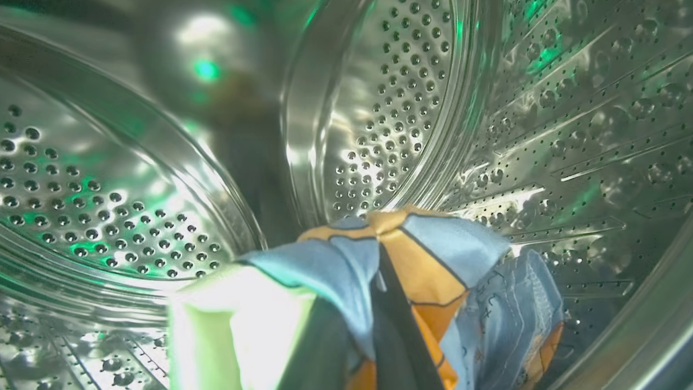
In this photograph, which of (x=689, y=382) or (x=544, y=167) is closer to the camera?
(x=689, y=382)

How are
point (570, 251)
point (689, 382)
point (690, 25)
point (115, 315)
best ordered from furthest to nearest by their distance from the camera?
point (115, 315) → point (570, 251) → point (690, 25) → point (689, 382)

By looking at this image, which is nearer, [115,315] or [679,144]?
[679,144]

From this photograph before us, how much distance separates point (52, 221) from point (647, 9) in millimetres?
476

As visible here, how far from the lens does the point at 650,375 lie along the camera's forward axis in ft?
0.317

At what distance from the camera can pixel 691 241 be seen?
0.335ft

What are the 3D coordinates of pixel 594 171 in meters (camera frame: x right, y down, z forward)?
(0.177, -0.016, 0.222)

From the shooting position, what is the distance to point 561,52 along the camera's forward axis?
0.777 ft

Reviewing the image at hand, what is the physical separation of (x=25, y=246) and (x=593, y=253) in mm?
456

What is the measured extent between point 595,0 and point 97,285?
47.1cm

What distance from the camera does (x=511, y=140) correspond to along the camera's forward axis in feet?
0.927

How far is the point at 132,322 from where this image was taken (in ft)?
1.029

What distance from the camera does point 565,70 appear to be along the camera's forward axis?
23.6 cm

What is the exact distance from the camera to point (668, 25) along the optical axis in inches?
6.78

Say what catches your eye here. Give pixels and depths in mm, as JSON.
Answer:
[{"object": "drum", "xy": [610, 125], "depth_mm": 212}]

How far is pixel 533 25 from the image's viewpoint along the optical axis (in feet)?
0.824

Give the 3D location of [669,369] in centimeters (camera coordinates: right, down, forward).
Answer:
(10.2, 5.5, 9.4)

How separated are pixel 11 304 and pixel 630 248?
45.9cm
